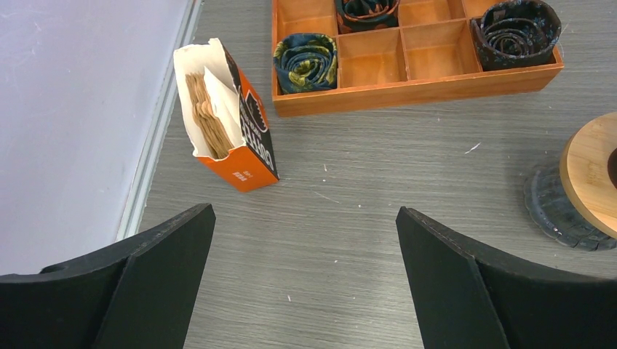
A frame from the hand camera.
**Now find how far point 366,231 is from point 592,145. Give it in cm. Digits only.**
22.8

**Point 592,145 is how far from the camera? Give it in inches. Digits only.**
10.6

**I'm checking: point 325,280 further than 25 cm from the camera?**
yes

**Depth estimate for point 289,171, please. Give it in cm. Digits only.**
41.7

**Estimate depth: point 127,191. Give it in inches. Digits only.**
18.8

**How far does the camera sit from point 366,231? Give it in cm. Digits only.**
37.9

